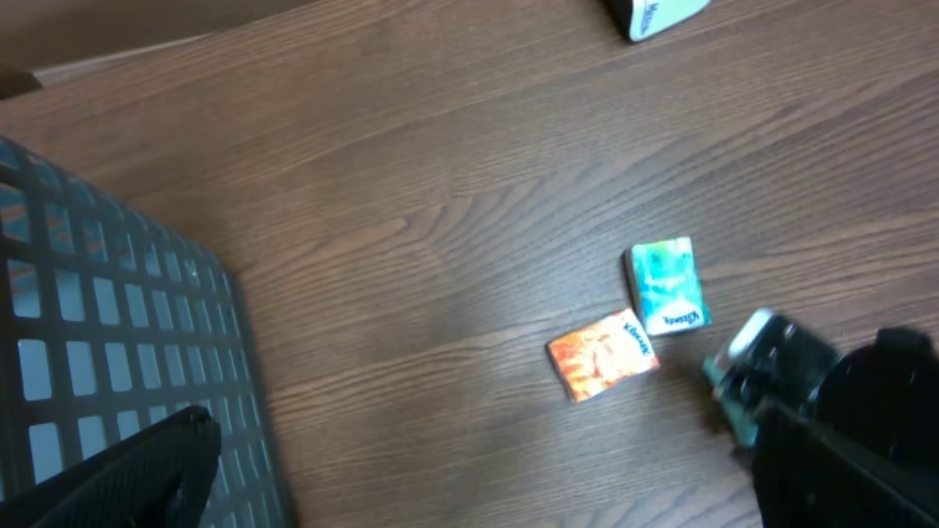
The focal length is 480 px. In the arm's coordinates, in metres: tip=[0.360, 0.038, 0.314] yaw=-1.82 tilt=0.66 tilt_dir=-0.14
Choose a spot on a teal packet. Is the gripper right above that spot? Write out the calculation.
Teal packet: at (669, 307)
Going straight down, the gripper lands at: (501, 377)
Gap right in the picture ~ 0.134 m
Gap up in the picture ~ 0.056 m
Picture right, in the arm's axes = (cos(yaw), sin(yaw)) = (cos(-1.82), sin(-1.82)) = (-0.247, -0.969)
Picture up, in the arm's axes = (-sin(yaw), cos(yaw)) = (0.969, -0.247)
Move = gap right * picture right + gap up * picture up = 0.134 * (-0.247, -0.969) + 0.056 * (0.969, -0.247) = (0.021, -0.144) m
Target = tip + move = (0.360, 0.038) + (0.021, -0.144) = (0.381, -0.106) m
Length of the move = sqrt(0.021**2 + (-0.144)**2) = 0.146 m
Lined up (within 0.02 m)? 0.146 >= 0.02, so no
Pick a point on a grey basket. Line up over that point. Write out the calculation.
Grey basket: at (128, 346)
Going straight down, the gripper lands at: (501, 377)
Gap right in the picture ~ -0.197 m
Gap up in the picture ~ 0.020 m
Picture right, in the arm's axes = (cos(yaw), sin(yaw)) = (cos(-1.82), sin(-1.82)) = (-0.247, -0.969)
Picture up, in the arm's axes = (-sin(yaw), cos(yaw)) = (0.969, -0.247)
Move = gap right * picture right + gap up * picture up = -0.197 * (-0.247, -0.969) + 0.020 * (0.969, -0.247) = (0.068, 0.186) m
Target = tip + move = (0.360, 0.038) + (0.068, 0.186) = (0.428, 0.224) m
Length of the move = sqrt(0.068**2 + 0.186**2) = 0.198 m
Lined up before the move (within 0.02 m)? 0.198 >= 0.02, so no
